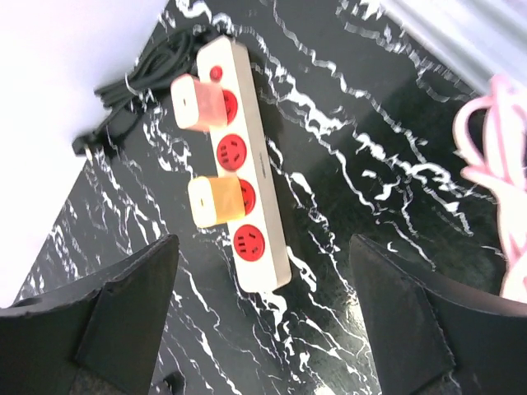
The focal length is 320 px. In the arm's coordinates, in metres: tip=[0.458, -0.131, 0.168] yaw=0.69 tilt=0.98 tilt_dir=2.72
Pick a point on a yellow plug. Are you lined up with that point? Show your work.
Yellow plug: pixel (216, 202)
Spot straight below the gripper: (365, 217)
Error right in the picture ≈ -0.106 m
Error up in the picture ≈ 0.015 m
Picture right, in the arm's axes = (cos(yaw), sin(yaw)) = (cos(0.69), sin(0.69)) = (0.771, 0.637)
Picture up, in the arm's axes = (-sin(yaw), cos(yaw)) = (-0.637, 0.771)
Move = error right · picture right + error up · picture up = -0.106 · (0.771, 0.637) + 0.015 · (-0.637, 0.771) = (-0.091, -0.056) m
Goal = tip + move = (0.458, -0.131) + (-0.091, -0.056) = (0.367, -0.187) m
Distance to move = √((-0.091)² + (-0.056)²) = 0.107 m
Lined up (within 0.02 m)? 0.107 ≥ 0.02, so no
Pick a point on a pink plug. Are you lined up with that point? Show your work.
Pink plug: pixel (198, 103)
Spot straight below the gripper: (365, 217)
Error right in the picture ≈ -0.120 m
Error up in the picture ≈ 0.100 m
Picture right, in the arm's axes = (cos(yaw), sin(yaw)) = (cos(0.69), sin(0.69)) = (0.771, 0.637)
Picture up, in the arm's axes = (-sin(yaw), cos(yaw)) = (-0.637, 0.771)
Move = error right · picture right + error up · picture up = -0.120 · (0.771, 0.637) + 0.100 · (-0.637, 0.771) = (-0.156, 0.001) m
Goal = tip + move = (0.458, -0.131) + (-0.156, 0.001) = (0.302, -0.130) m
Distance to move = √((-0.156)² + 0.001²) = 0.156 m
Lined up (within 0.02 m)? 0.156 ≥ 0.02, so no
